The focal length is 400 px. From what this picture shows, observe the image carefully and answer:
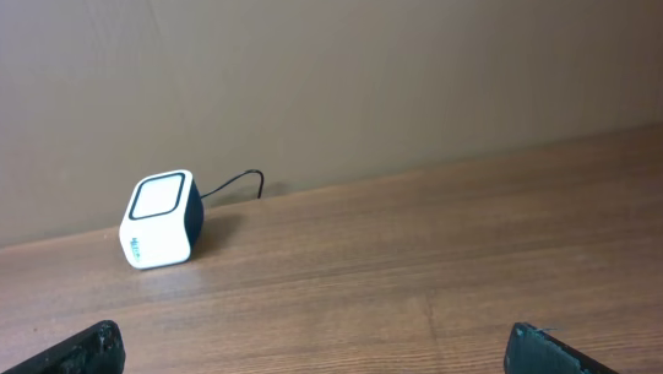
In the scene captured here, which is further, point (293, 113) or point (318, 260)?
point (293, 113)

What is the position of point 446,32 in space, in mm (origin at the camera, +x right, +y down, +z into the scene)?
(160, -215, 562)

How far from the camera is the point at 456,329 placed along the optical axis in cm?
32.7

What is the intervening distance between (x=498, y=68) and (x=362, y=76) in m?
0.195

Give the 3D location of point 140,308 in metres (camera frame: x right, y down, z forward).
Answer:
(-0.216, 0.137, 0.436)

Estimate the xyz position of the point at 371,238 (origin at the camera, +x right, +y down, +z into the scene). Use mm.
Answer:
(48, 61, 475)

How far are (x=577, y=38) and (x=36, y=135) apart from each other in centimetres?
83.0

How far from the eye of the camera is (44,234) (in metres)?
0.696

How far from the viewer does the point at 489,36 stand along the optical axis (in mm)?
565

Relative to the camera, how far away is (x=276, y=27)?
0.557 m

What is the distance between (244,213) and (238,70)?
0.701 ft

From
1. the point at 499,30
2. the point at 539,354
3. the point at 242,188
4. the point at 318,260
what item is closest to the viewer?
the point at 539,354

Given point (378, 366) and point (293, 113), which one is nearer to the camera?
point (378, 366)

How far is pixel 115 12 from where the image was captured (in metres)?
0.545

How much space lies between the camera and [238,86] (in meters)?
0.591

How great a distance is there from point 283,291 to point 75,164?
462mm

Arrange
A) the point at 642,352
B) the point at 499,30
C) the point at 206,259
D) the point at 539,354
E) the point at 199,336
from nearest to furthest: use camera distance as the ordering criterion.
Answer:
the point at 539,354 < the point at 642,352 < the point at 199,336 < the point at 206,259 < the point at 499,30

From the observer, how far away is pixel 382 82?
1.939 feet

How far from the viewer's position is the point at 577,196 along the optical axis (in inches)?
18.46

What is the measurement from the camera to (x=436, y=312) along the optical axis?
0.348 m

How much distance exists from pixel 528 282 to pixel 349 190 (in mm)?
301

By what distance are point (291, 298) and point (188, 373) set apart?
11.7 centimetres

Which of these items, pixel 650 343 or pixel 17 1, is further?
pixel 17 1
